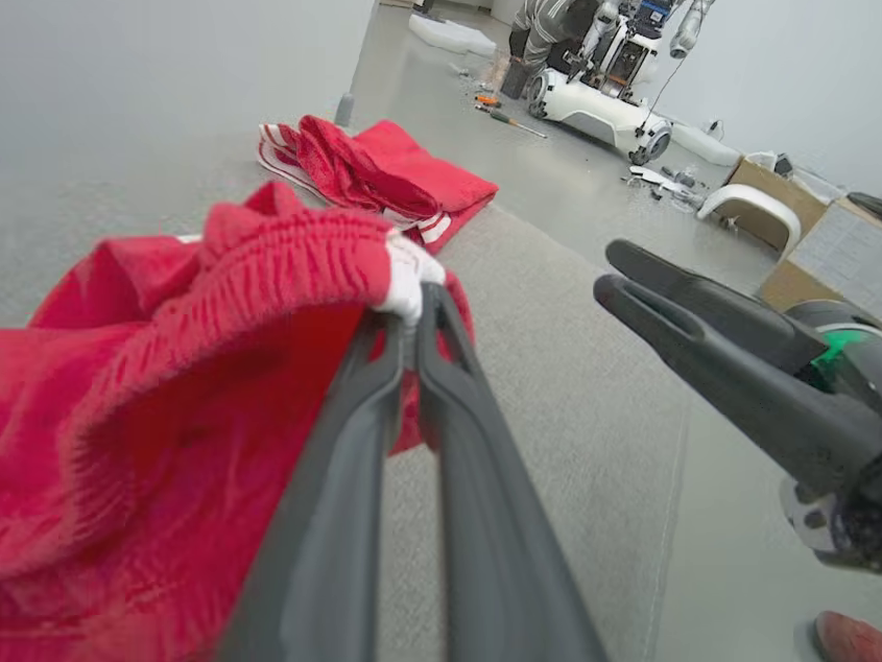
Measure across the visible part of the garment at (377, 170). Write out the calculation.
True size ≈ 19.3 cm
Edge pixels: (285, 125), (472, 216)
Size in the image = √((472 − 285)² + (216 − 125)²) = 208 px
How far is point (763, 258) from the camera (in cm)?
187.5
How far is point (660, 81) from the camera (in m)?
2.247
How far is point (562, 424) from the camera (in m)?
0.322
